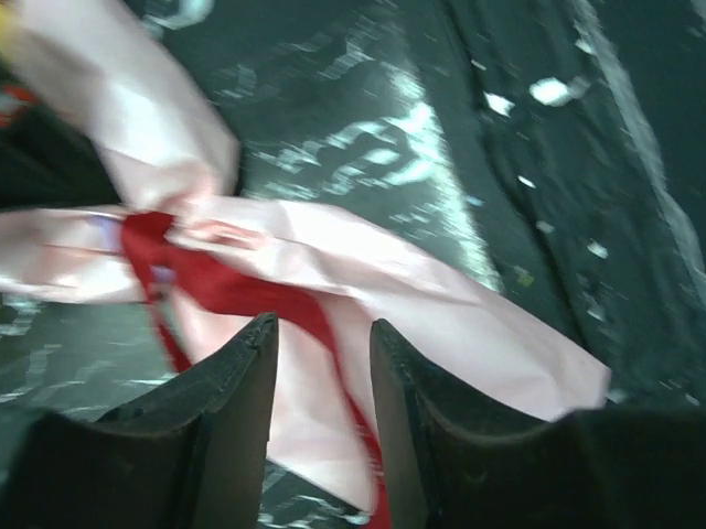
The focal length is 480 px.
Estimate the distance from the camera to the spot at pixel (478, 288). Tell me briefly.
Maybe 21.6cm.

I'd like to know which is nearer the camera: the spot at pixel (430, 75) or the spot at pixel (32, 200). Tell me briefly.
The spot at pixel (32, 200) sits closer.

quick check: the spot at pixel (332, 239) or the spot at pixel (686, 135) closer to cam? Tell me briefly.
The spot at pixel (332, 239) is closer to the camera.

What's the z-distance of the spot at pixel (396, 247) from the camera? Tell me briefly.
22.1cm from the camera.

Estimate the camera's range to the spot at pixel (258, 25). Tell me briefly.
28.2cm, roughly.

